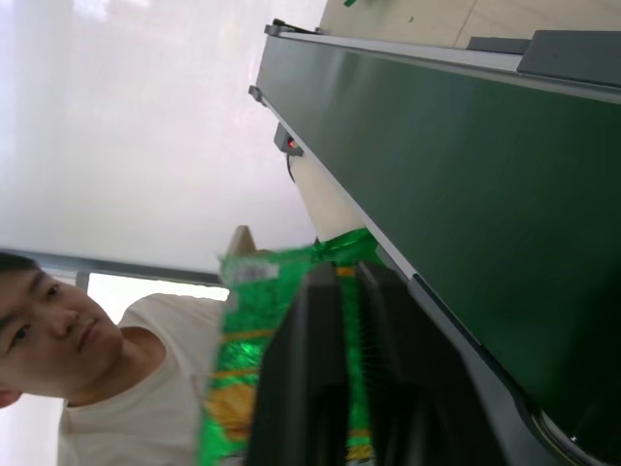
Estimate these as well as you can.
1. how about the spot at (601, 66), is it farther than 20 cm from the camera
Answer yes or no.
no
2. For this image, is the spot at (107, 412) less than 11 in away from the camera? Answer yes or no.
no
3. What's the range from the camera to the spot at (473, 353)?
11.8 cm
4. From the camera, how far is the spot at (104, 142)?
83.1 cm
